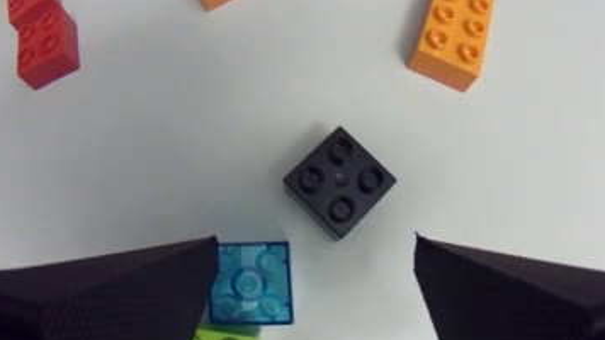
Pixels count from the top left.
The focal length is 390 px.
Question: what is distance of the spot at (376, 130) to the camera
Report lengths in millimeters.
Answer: 170

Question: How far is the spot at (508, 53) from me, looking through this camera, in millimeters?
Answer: 182

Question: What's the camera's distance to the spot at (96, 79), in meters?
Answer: 0.17

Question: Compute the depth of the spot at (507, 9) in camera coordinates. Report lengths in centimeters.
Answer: 19

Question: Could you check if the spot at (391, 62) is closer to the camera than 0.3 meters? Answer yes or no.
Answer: yes

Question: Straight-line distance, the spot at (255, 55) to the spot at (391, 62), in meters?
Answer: 0.07

